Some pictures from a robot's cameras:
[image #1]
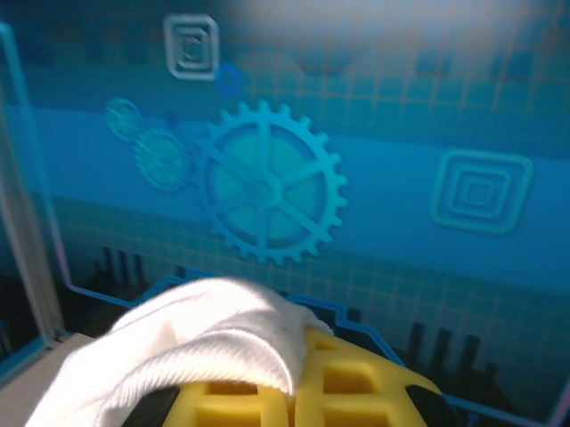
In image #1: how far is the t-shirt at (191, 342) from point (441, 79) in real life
~48.7 centimetres
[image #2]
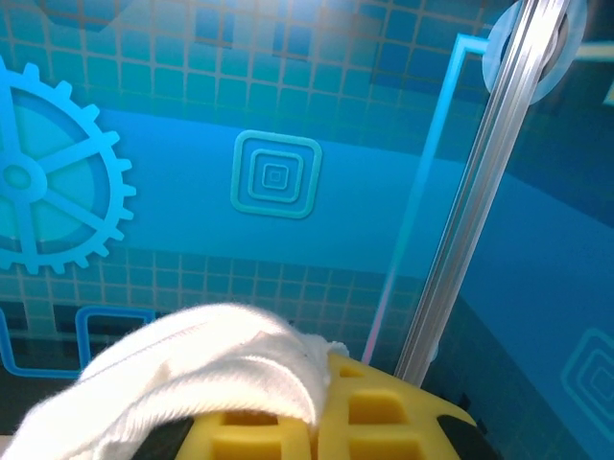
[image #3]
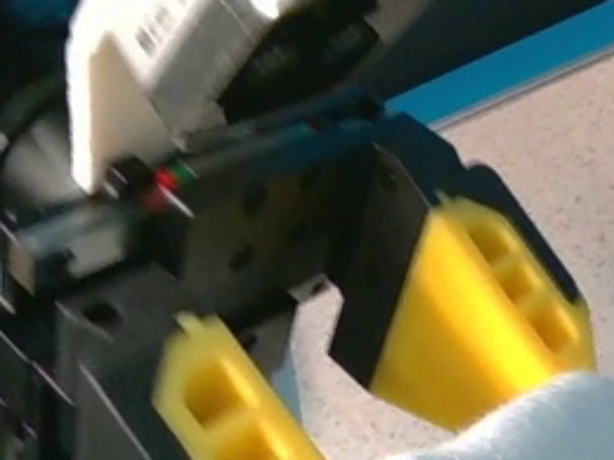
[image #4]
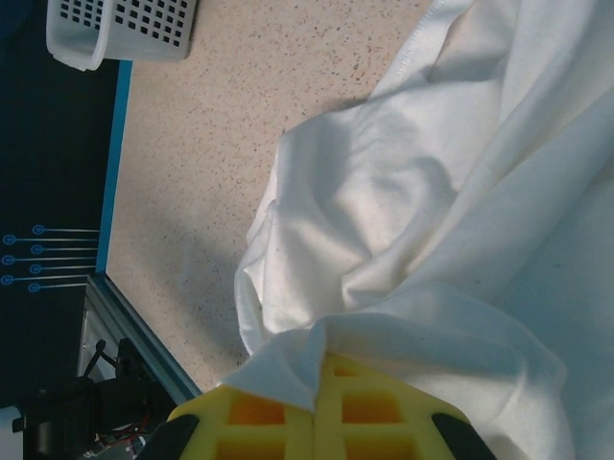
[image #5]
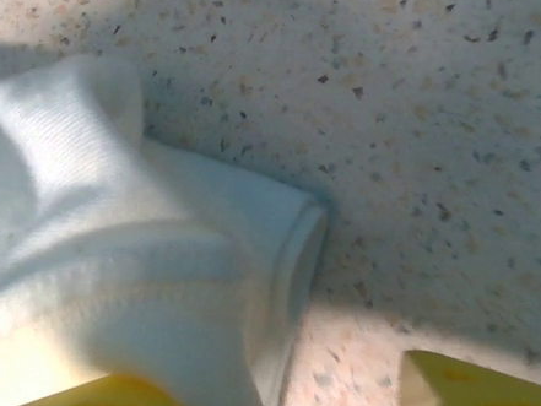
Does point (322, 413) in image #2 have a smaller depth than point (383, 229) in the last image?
yes
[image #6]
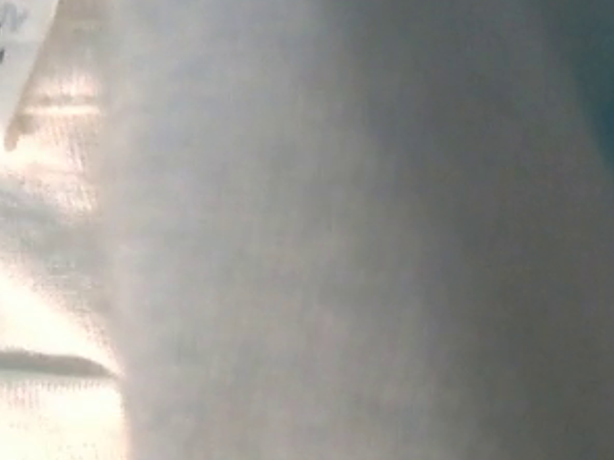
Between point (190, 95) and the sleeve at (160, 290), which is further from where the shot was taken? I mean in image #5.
point (190, 95)
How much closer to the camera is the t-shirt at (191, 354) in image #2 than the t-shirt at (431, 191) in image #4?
11.0 centimetres
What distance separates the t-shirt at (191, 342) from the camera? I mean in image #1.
~6.8 centimetres
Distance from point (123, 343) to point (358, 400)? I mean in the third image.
~39.5 centimetres
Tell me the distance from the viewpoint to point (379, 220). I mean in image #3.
~20.9 centimetres
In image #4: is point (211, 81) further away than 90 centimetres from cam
no
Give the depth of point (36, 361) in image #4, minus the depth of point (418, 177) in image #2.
18.6 centimetres
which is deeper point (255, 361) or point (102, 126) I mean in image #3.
point (255, 361)
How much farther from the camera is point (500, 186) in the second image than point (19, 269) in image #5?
40.0 centimetres
